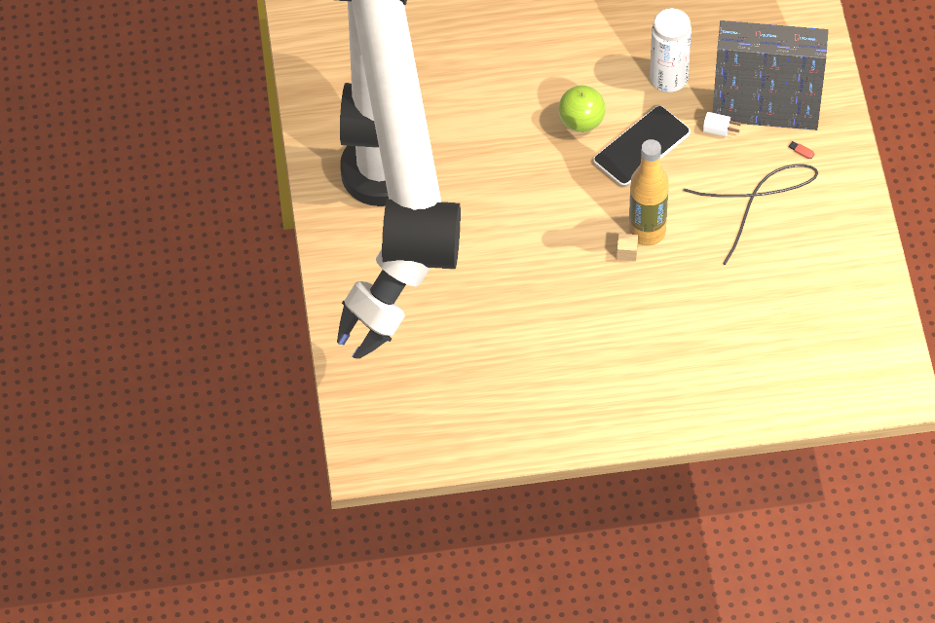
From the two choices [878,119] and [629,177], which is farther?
[878,119]

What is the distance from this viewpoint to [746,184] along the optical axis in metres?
5.435

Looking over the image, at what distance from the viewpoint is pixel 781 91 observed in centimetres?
541.1

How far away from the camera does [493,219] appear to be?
17.741 ft

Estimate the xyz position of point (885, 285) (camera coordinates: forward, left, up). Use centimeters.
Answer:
(532.7, -66.2, 4.1)

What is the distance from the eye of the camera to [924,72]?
6.594m

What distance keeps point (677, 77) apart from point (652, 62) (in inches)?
1.89

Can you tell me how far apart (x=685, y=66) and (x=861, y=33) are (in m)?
1.244

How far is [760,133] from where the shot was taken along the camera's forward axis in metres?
5.488

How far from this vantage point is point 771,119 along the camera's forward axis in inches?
215.63

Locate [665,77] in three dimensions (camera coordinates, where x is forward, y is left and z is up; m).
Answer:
(5.495, -0.324, 0.382)

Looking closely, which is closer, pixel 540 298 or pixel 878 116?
pixel 540 298

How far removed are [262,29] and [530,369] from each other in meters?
0.974

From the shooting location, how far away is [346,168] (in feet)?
17.791

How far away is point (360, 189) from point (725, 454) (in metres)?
0.736

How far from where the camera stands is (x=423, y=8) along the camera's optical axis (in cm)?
563.7

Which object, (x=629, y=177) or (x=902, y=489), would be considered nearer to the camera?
(x=629, y=177)
